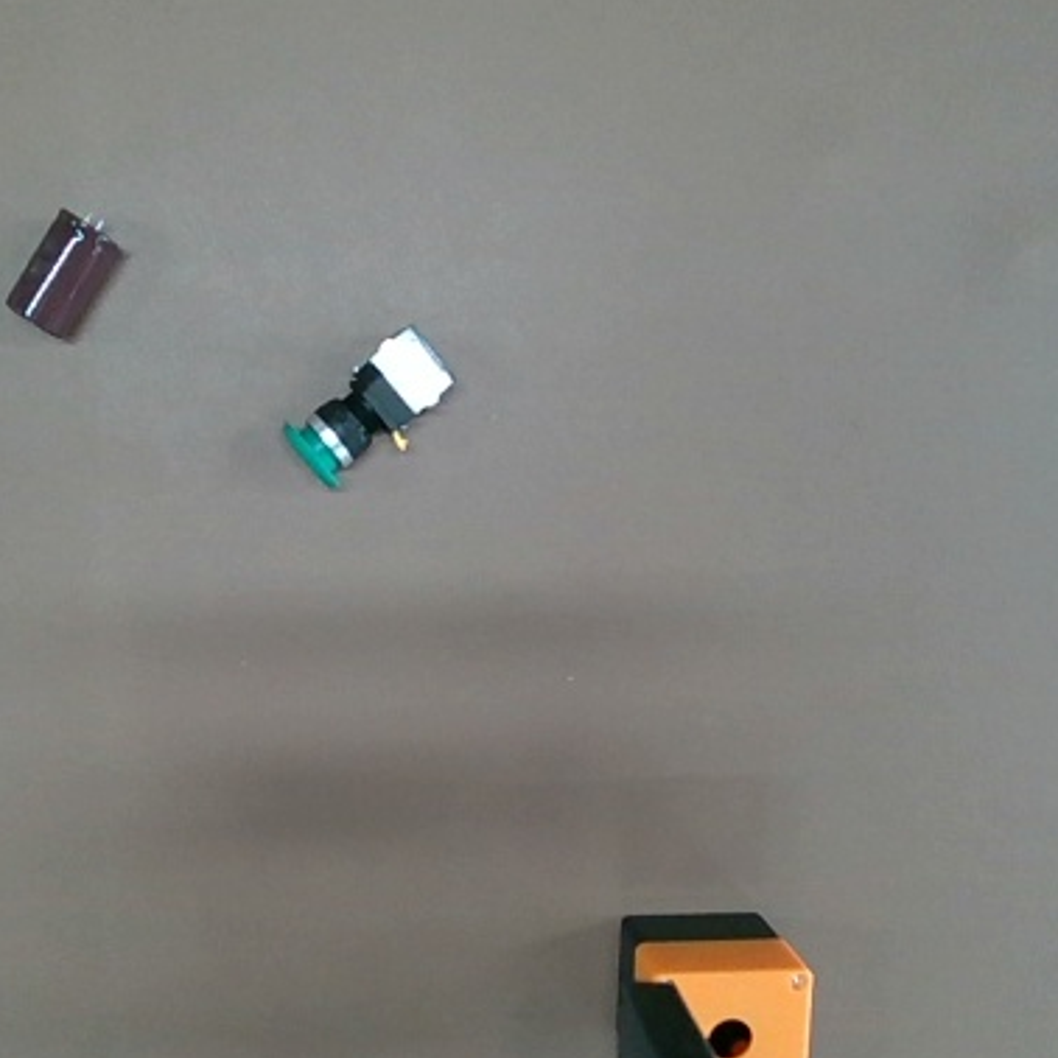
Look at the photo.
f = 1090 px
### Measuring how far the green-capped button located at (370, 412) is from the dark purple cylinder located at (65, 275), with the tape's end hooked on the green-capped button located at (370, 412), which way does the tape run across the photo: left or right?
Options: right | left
left

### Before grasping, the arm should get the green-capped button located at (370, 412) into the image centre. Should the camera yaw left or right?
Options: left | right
left

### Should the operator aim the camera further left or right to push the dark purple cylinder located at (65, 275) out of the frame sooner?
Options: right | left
right

